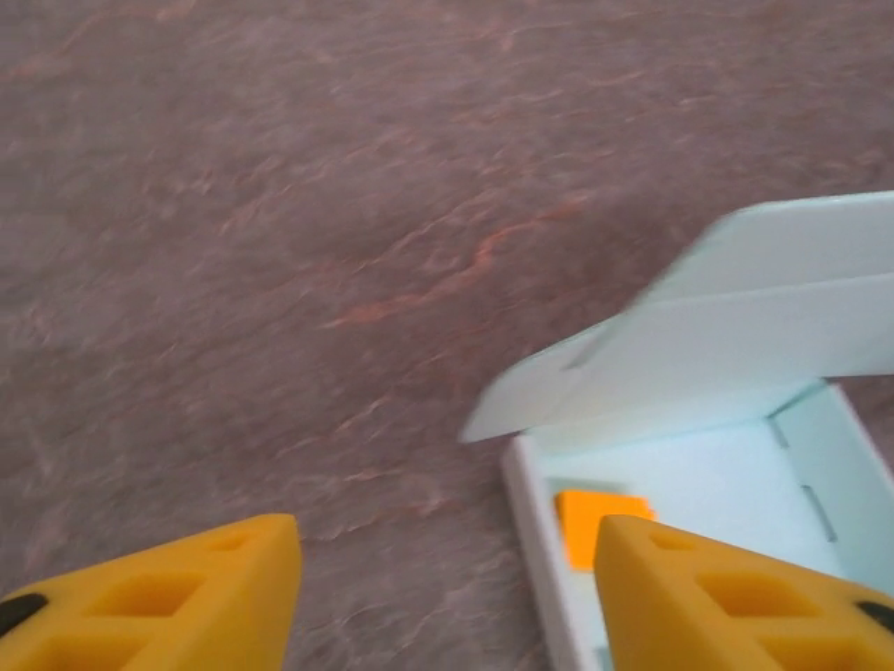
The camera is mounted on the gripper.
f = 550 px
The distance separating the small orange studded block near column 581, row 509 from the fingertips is 6.1 inches.
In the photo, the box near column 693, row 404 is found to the right of the gripper.
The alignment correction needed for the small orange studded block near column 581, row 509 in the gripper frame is 2.2 inches to the right and 3.7 inches down.
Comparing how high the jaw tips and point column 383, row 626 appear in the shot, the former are higher.
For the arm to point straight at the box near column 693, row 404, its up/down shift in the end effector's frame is 2.1 inches down.
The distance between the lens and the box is 9.0 inches.
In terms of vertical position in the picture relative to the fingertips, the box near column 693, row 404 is further up.
